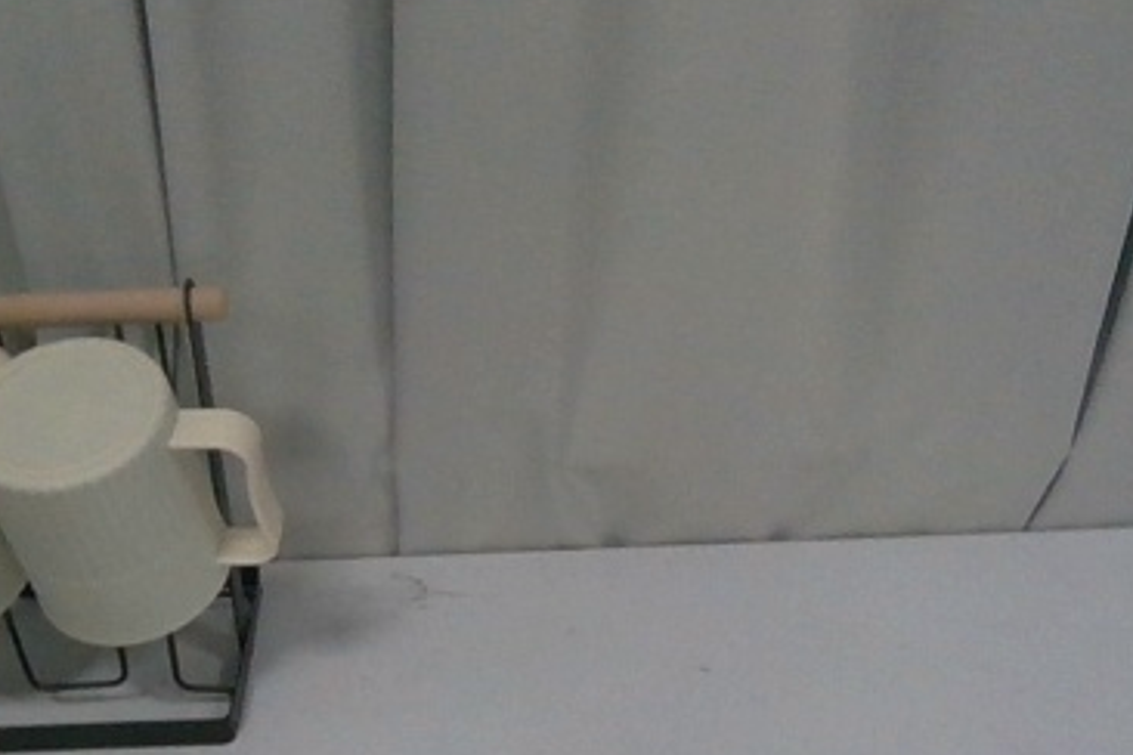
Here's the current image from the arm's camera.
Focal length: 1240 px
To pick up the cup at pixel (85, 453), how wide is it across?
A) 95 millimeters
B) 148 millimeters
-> A
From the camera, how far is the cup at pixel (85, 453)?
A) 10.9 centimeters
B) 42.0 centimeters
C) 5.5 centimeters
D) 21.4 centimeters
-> B
